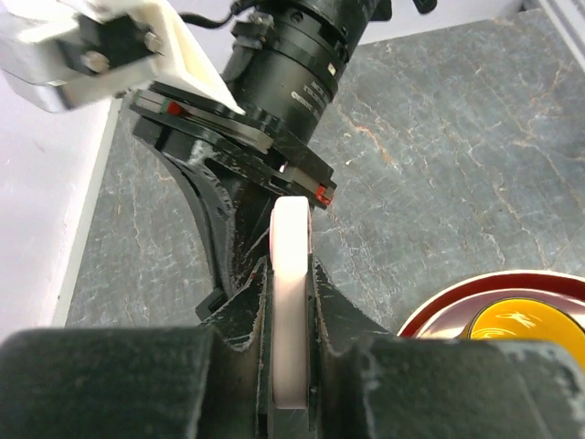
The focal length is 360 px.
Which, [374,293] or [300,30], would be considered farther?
[374,293]

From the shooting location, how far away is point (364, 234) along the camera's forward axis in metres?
0.426

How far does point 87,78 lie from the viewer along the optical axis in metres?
0.107

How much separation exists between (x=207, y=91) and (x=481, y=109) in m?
0.451

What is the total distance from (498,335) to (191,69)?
0.974ft

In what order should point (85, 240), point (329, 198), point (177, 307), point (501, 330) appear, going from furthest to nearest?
point (85, 240)
point (177, 307)
point (501, 330)
point (329, 198)

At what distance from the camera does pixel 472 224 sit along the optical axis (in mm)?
405

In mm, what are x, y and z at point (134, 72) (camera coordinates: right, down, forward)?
(-53, -48, 115)

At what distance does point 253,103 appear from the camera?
168mm

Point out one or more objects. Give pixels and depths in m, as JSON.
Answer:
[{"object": "phone", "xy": [292, 224], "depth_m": 0.126}]

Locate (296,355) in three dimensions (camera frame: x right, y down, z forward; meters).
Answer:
(0.000, 0.041, 0.110)

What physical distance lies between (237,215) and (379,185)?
0.305 m

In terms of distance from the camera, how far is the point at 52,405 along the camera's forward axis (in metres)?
0.030

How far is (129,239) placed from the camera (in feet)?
1.609

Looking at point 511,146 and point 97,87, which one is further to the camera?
point 511,146

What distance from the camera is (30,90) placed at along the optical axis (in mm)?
107

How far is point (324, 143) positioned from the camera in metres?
0.502
